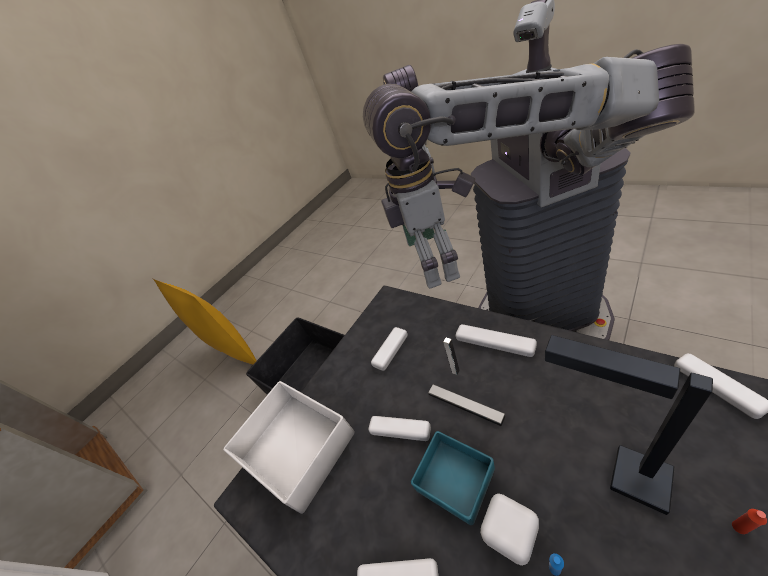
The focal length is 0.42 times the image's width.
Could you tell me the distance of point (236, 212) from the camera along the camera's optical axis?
9.938 feet

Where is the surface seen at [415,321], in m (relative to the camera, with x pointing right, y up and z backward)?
(0.105, -0.111, -1.130)

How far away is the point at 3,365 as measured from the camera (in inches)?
80.69

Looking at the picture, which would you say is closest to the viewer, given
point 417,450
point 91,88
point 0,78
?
point 417,450

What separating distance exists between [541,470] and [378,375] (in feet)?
1.564

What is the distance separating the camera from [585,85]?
16.52 inches

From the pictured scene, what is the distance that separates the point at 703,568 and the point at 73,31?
3397mm

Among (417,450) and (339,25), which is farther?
(339,25)

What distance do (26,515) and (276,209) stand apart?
8.596ft

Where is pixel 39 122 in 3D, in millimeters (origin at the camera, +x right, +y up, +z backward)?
(-1993, 957, -1968)

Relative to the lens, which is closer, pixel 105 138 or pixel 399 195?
pixel 399 195

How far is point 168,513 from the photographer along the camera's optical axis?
5.697 ft

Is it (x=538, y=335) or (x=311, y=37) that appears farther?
(x=311, y=37)

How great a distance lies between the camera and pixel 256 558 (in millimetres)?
1474

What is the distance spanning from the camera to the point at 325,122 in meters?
3.620

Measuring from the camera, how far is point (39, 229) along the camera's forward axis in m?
2.056

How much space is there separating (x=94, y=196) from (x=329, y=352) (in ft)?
6.071

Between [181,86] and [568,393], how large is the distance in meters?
3.090

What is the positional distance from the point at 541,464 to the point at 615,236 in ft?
6.523

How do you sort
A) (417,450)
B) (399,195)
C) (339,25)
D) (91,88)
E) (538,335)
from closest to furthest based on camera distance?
1. (399,195)
2. (417,450)
3. (538,335)
4. (91,88)
5. (339,25)

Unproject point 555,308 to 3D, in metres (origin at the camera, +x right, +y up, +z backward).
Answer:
(0.705, -0.084, -1.398)

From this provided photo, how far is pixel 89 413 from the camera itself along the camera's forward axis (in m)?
2.431

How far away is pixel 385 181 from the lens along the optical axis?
3738 millimetres
